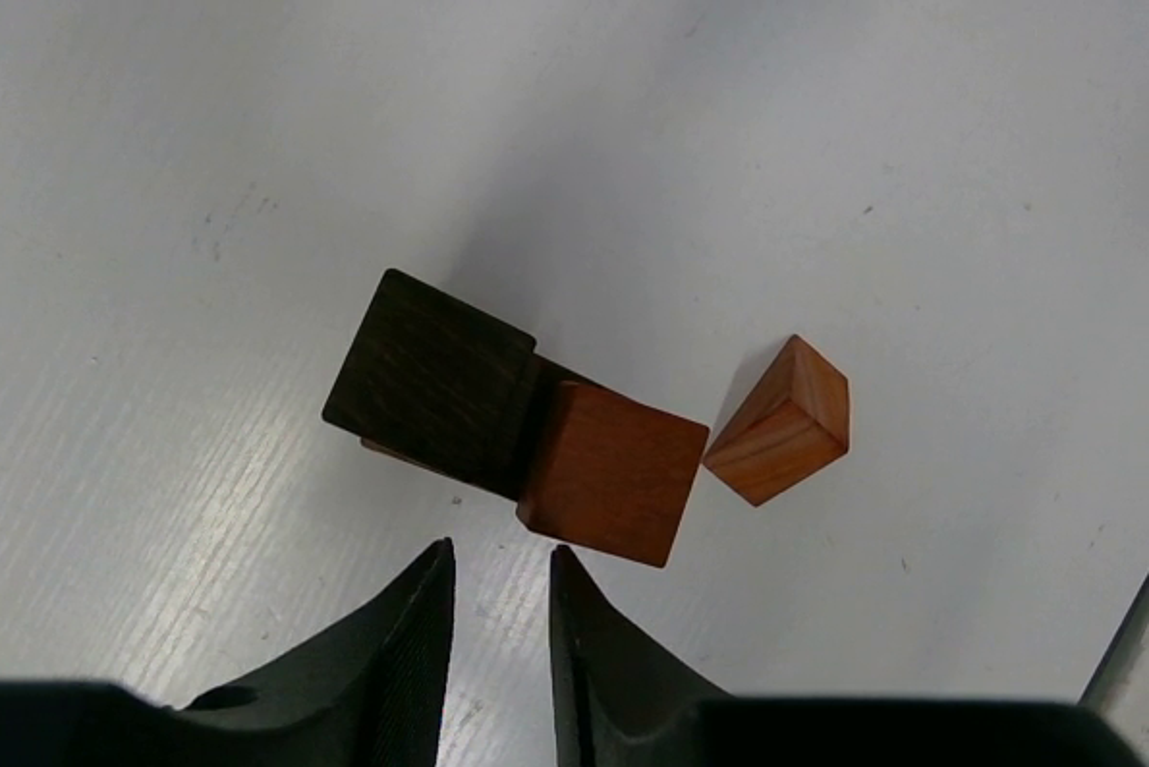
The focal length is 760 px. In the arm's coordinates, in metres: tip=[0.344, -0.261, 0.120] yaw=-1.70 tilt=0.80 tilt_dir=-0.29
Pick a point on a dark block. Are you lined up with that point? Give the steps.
Dark block: at (435, 385)
Where the gripper would land, going straight down: (457, 488)
Gap right in the picture: about -0.013 m
Gap up in the picture: about 0.034 m
Picture right, in the arm's axes = (cos(yaw), sin(yaw)) = (cos(-1.70), sin(-1.70)) = (-0.129, -0.992)
Picture up, in the arm's axes = (-sin(yaw), cos(yaw)) = (0.992, -0.129)
Move = gap right * picture right + gap up * picture up = -0.013 * (-0.129, -0.992) + 0.034 * (0.992, -0.129) = (0.035, 0.009) m
Target = tip + move = (0.344, -0.261) + (0.035, 0.009) = (0.379, -0.252) m
Length of the move = sqrt(0.035^2 + 0.009^2) = 0.036 m
Lined up (within 0.02 m)? 0.036 >= 0.02, so no
